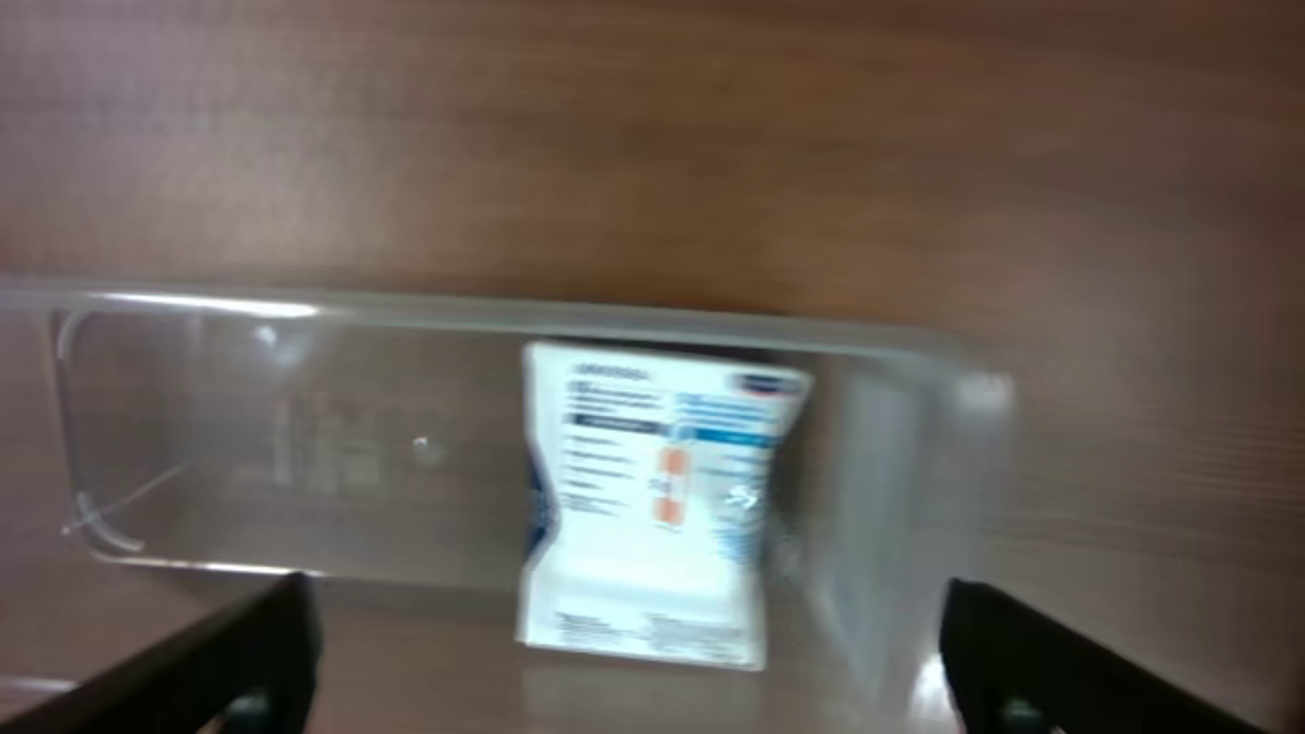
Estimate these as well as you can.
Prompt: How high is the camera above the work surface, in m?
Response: It's 0.245 meters up.

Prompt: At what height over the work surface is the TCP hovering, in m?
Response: The tips are 0.159 meters up.

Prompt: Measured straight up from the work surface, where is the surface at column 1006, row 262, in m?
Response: Its height is 0.000 meters.

